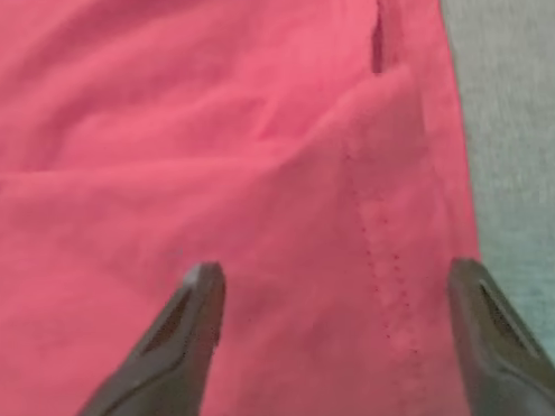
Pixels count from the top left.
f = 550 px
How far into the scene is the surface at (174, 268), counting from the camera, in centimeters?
about 13.7 cm

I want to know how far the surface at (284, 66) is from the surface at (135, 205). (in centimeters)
about 6.5 cm

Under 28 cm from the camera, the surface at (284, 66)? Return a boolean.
true

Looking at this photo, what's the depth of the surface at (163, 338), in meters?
about 0.090 m

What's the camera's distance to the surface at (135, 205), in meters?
about 0.145 m

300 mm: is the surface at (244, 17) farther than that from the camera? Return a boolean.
false

